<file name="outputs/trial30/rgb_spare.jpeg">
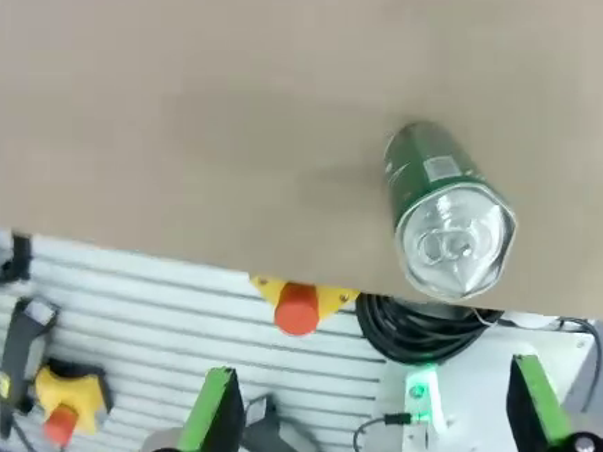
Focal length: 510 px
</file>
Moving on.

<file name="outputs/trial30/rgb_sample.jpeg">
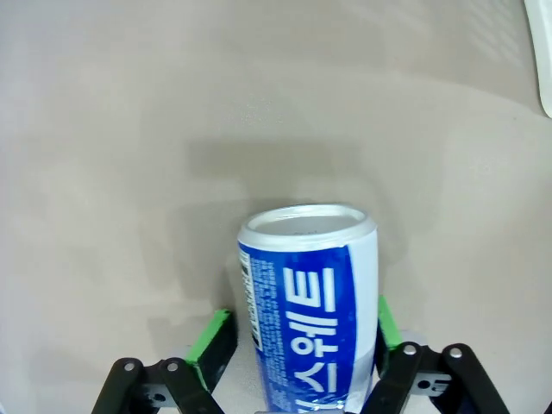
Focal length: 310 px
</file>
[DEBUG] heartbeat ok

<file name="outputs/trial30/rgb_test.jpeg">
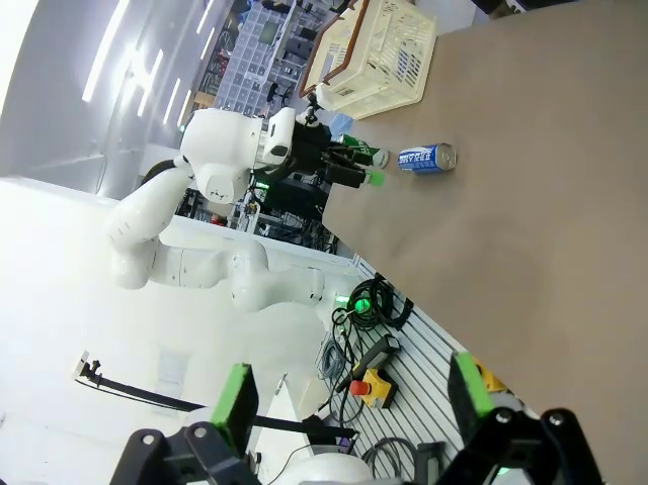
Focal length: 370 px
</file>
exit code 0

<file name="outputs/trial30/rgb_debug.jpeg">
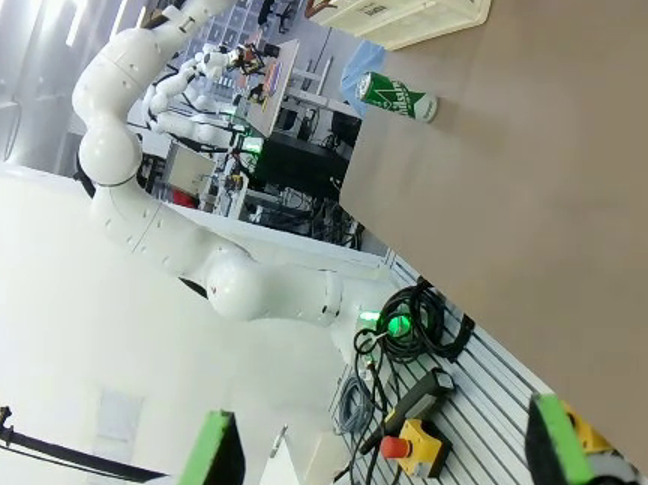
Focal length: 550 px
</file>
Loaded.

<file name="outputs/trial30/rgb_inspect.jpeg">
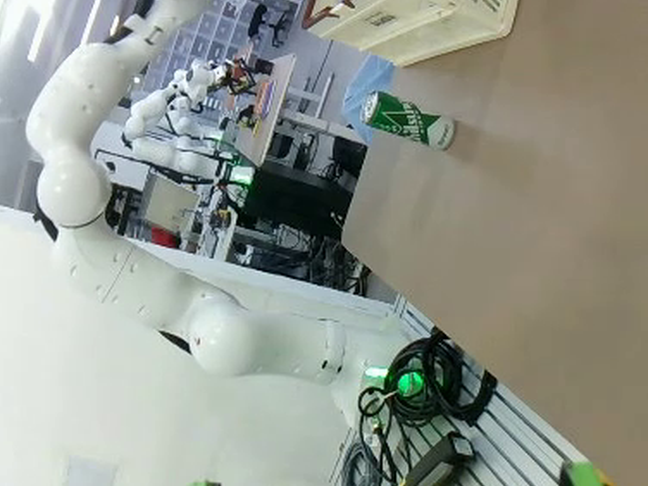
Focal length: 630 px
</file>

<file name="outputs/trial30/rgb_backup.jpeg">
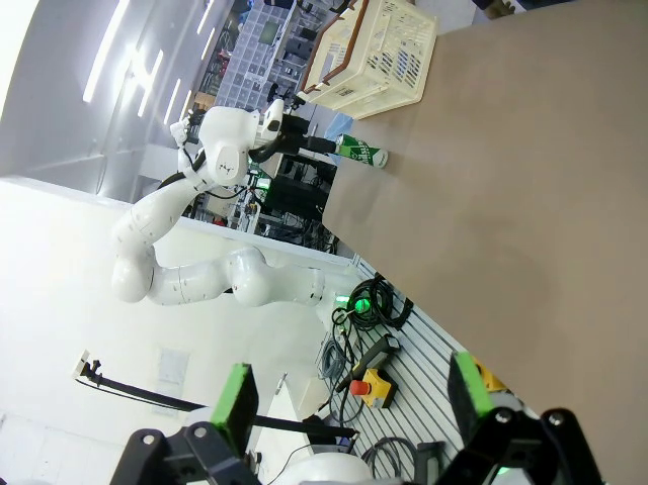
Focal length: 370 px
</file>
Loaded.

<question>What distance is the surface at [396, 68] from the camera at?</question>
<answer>78.4 cm, roughly.</answer>
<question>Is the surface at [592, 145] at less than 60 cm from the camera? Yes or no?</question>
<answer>Yes.</answer>
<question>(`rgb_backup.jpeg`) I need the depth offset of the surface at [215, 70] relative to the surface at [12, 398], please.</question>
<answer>The surface at [215, 70] is farther by 333.7 cm.</answer>
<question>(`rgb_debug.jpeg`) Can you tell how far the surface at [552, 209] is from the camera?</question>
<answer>Its depth is about 61.6 cm.</answer>
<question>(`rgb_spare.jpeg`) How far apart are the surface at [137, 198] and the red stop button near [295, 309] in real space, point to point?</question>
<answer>The distance is about 14.2 cm.</answer>
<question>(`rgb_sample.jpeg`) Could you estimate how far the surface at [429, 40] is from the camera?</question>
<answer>It's roughly 11.4 cm from the lens.</answer>
